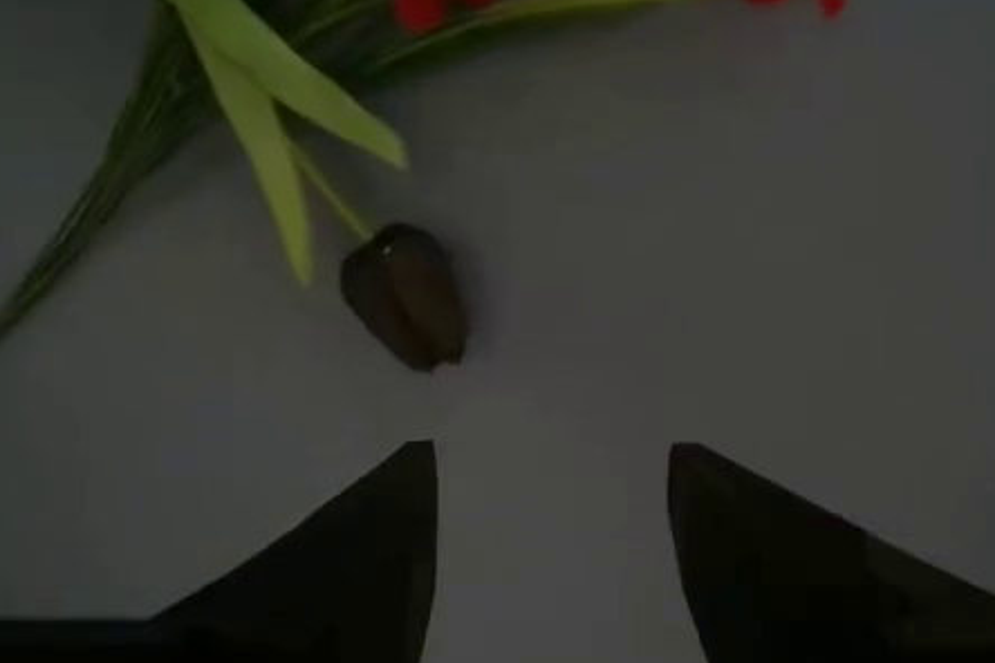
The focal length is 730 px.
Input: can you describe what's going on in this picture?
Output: it's a dim view of a plain grayish surface with a dark tulip-like flower, some green stems and leaves, and bits of red along the top edge. two dark gripper fingers reach in from the bottom, with nothing held between them.
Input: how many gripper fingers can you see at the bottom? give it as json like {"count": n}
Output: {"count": 2}
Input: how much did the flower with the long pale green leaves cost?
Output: i can't tell what it cost from a photo.
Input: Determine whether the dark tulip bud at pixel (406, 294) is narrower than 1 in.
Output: nope
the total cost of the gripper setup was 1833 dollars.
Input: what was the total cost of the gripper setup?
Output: 1833 dollars
